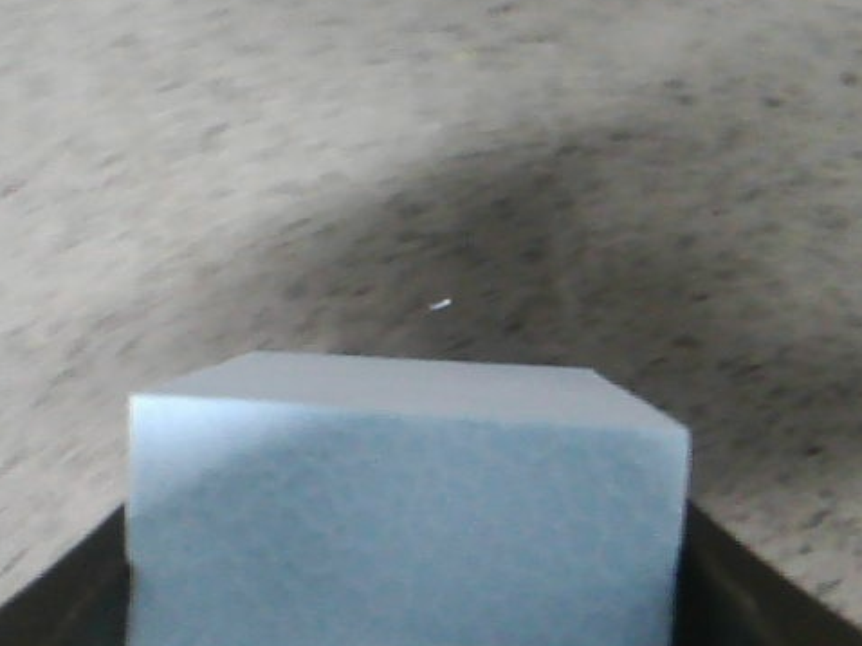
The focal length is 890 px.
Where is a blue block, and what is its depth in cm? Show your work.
Position in the image: (394, 554)
Opposite edges: (129, 551), (675, 564)
Span in the image = sqrt((675 - 129)^2 + (564 - 551)^2) = 546 px
Real span ≈ 5.6 cm
Distance = focal length * real span / span in the image = 890 * 5.6 / 546 = 9.1 cm
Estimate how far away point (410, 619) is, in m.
0.093
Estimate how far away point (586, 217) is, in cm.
17.5
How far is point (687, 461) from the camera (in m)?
0.091
